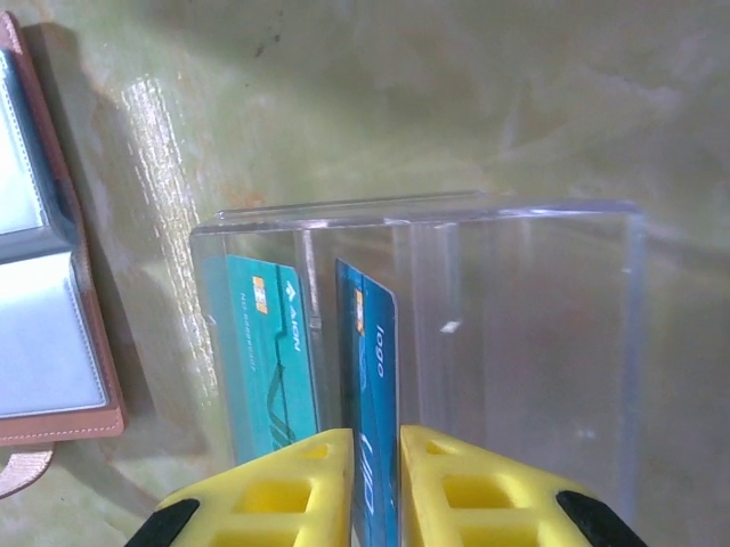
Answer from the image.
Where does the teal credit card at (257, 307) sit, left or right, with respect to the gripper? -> Left
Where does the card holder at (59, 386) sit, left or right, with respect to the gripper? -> Left
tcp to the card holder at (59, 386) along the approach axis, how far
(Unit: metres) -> 0.069 metres
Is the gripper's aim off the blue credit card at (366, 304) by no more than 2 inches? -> Yes
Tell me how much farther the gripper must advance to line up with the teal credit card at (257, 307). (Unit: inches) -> 1.8 inches
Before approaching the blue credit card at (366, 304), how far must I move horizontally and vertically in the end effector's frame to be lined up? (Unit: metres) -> 0.002 metres to the left, 0.024 metres up
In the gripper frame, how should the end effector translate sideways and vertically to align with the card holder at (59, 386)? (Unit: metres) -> 0.123 metres to the left, 0.041 metres down
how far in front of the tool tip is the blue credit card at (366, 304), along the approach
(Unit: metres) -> 0.018 metres
